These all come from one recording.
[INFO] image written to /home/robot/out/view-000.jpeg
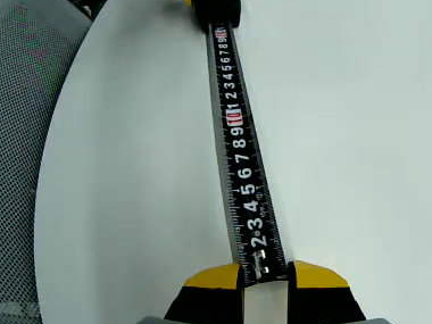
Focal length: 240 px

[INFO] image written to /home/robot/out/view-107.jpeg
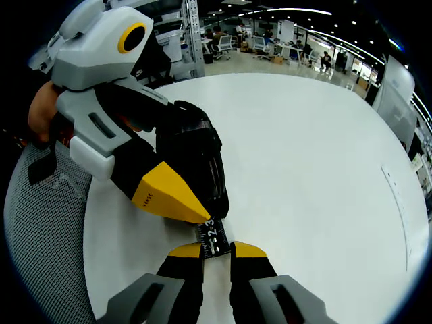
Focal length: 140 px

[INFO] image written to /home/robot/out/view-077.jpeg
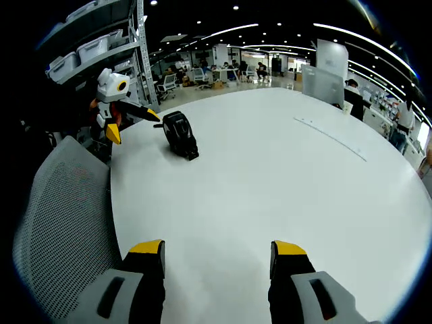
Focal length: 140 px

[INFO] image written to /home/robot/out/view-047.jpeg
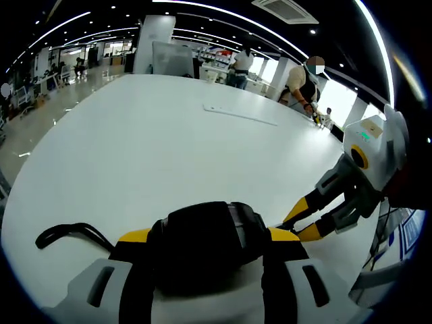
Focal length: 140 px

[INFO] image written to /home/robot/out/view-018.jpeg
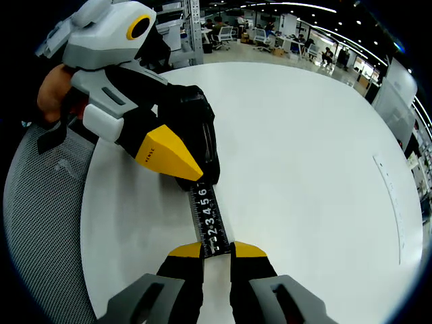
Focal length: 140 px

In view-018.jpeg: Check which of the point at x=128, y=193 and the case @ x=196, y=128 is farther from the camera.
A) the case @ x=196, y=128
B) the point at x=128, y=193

B) the point at x=128, y=193

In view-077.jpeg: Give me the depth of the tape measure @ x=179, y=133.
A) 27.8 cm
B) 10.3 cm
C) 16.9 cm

A) 27.8 cm

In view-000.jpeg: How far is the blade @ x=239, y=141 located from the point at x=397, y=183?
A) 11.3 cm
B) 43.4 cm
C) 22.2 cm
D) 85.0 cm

A) 11.3 cm

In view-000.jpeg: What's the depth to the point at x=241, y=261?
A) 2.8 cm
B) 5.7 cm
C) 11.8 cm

C) 11.8 cm

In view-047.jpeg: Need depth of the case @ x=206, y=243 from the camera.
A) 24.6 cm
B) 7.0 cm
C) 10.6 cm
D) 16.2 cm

B) 7.0 cm

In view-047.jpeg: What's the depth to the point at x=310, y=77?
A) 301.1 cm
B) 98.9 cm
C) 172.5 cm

B) 98.9 cm

